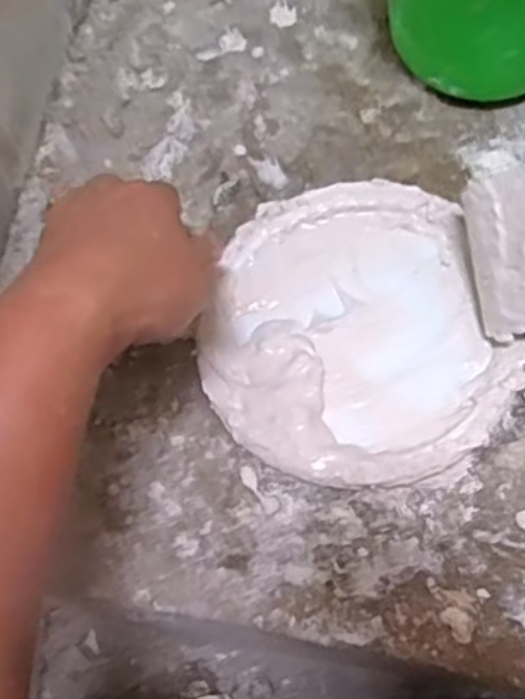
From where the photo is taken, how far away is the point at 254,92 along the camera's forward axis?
516 millimetres

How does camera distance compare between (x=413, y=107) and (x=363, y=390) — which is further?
(x=413, y=107)

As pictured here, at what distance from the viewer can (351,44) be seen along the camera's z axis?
0.522 meters

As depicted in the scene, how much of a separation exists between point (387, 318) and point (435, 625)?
0.550 feet

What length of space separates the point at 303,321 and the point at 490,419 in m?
0.115

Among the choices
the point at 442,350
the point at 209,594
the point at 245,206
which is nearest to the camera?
the point at 209,594

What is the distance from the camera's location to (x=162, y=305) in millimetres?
325

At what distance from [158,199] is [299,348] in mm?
113

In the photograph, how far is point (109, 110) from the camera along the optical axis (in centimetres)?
51.6

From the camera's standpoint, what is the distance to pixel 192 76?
1.724 ft

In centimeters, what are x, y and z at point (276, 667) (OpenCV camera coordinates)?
(1.0, 24.4, 57.8)

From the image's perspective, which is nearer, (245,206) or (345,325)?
(345,325)

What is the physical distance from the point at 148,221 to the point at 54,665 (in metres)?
0.393

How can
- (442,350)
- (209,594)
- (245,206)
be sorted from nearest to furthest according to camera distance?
(209,594)
(442,350)
(245,206)

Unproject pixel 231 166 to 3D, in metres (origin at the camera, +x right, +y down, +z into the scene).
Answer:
(-0.016, -0.105, 0.494)

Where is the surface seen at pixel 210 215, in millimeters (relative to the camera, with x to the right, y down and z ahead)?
(-29, -75, 485)

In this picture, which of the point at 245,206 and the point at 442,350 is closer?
the point at 442,350

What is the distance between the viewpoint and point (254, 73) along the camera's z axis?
0.521 meters

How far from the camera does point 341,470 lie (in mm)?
393

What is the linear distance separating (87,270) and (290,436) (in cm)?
14.3

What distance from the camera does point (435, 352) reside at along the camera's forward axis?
42.5 cm

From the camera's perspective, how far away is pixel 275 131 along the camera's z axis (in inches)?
19.78

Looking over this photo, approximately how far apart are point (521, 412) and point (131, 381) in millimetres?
212
